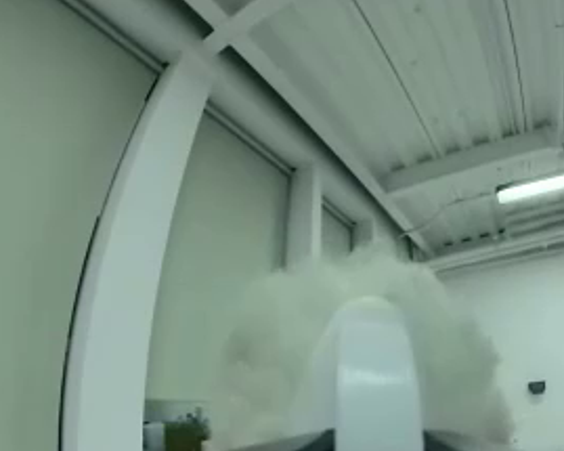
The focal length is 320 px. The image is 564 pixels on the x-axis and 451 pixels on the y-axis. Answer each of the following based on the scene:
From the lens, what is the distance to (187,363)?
1.208 m

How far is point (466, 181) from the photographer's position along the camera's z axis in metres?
2.458

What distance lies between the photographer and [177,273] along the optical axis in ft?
4.348

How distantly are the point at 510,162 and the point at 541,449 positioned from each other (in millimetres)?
2740

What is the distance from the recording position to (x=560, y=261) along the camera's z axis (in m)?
2.478

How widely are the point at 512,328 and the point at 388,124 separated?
2438 mm

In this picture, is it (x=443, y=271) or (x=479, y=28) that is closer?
(x=479, y=28)

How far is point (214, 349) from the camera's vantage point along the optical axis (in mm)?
1326

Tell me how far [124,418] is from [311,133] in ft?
6.079

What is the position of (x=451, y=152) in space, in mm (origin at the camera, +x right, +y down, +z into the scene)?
(1275, -615, 2215)

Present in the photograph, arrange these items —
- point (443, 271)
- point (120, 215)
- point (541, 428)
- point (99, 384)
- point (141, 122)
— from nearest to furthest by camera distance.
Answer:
point (99, 384) < point (120, 215) < point (141, 122) < point (541, 428) < point (443, 271)

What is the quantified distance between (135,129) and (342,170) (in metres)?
1.457

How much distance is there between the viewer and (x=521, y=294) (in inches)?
103.90

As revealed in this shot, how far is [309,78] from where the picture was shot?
1.874 metres

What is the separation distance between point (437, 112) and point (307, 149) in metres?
0.907

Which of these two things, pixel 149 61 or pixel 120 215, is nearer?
pixel 120 215

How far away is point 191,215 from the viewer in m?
1.478

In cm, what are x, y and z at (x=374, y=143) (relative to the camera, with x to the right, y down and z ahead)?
(65.3, -62.0, 226.6)

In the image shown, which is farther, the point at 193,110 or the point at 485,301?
the point at 485,301

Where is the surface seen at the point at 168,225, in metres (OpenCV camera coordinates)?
(-0.414, -0.005, 1.195)

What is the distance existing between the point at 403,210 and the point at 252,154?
5.073 feet

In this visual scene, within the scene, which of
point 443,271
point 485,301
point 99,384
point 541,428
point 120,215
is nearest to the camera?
point 99,384

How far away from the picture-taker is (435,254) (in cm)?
332.9
